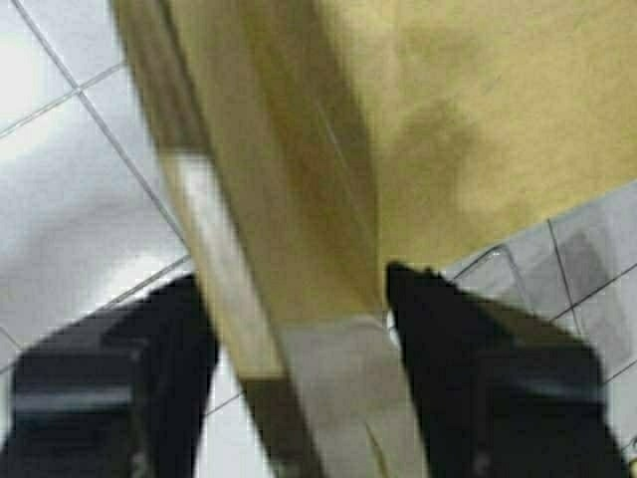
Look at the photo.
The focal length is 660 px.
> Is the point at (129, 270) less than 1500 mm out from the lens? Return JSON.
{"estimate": true}
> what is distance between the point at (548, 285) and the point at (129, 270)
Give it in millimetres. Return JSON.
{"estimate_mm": 703}
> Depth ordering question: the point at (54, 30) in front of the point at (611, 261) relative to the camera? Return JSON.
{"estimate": true}
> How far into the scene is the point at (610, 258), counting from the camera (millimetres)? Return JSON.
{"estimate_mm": 1172}
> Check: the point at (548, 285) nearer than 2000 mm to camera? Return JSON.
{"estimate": true}
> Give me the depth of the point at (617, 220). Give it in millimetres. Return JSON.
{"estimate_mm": 1132}
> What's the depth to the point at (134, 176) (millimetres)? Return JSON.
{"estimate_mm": 878}
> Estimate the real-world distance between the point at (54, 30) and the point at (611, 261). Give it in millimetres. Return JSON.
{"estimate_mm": 965}
